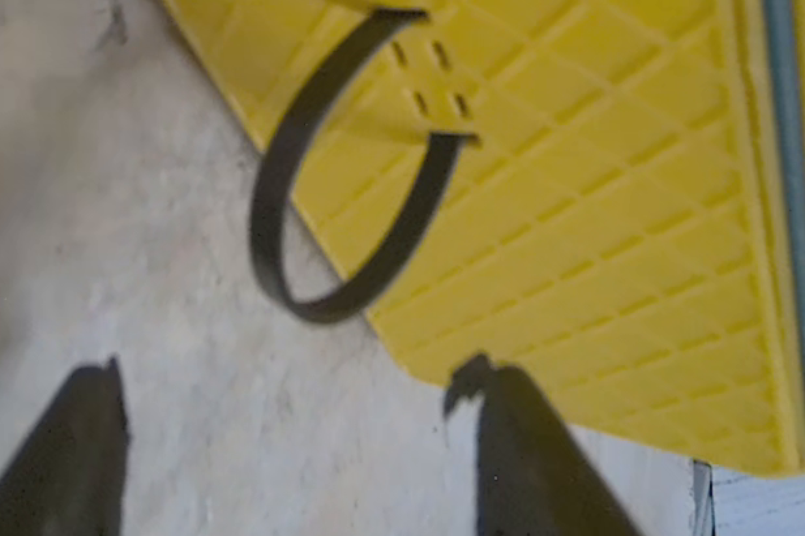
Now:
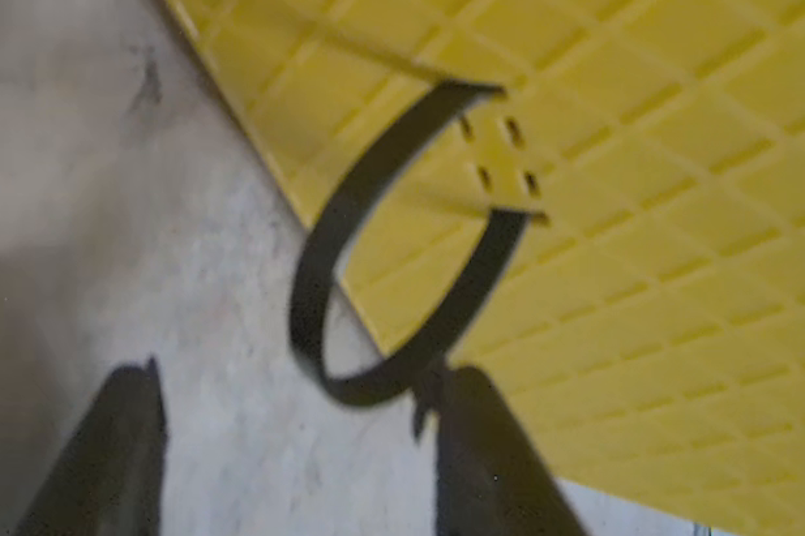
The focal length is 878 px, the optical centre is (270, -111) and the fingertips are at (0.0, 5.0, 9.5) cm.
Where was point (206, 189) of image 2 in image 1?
[173, 127]
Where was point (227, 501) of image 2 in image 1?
[198, 416]
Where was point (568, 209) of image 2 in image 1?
[495, 128]
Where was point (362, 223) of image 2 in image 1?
[309, 148]
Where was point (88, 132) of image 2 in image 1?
[56, 64]
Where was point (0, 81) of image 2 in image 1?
out of view
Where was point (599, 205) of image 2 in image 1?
[521, 122]
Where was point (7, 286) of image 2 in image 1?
out of view
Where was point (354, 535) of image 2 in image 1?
[327, 465]
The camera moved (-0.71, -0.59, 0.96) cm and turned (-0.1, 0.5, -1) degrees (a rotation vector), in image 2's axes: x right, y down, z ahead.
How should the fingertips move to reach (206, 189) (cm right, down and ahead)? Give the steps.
Match in image 1: (173, 127)
Lens distortion: small
With the camera's turn undone = (173, 127) rotated by (0.1, -0.5, 1) degrees = (161, 124)
Parallax in y = 124 - 189 = -65 px
Pixels from centre = 124 - (-111) = 235 px
Depth = (focal length * move down - pixels from centre * move ahead) / parallax = (878 * (-0.59) - 235 * 0.96) / (-65) = (-518.02 - 225.6) / (-65) = -743.62 / (-65) = 11.4 cm
Right of the camera: about -0.8 cm
Down from the camera: about 3.6 cm
From the fingertips = (right, down, depth) - fingertips = (-0.8, 3.6, 11.4) - (0.0, 5.0, 9.5) = (-0.8, -1.4, 1.9) cm
If I closed now, would that point be between the fingertips? no
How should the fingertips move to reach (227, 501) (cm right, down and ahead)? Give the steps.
Match in image 1: (198, 416)
Lens distortion: small
With the camera's turn undone = (198, 416) rotated by (0.1, -0.5, 1) degrees = (181, 413)
Parallax in y = 413 - 501 = -88 px
Pixels from centre = 413 - (-111) = 524 px
Depth = (focal length * move down - pixels from centre * move ahead) / parallax = (878 * (-0.59) - 524 * 0.96) / (-88) = (-518.02 - 503.04) / (-88) = -1021.06 / (-88) = 11.6 cm
Right of the camera: about -0.6 cm
Down from the camera: about 7.6 cm
From the fingertips = (right, down, depth) - fingertips = (-0.6, 7.6, 11.6) - (0.0, 5.0, 9.5) = (-0.6, 2.6, 2.1) cm
If I closed now, would that point be between the fingertips? no
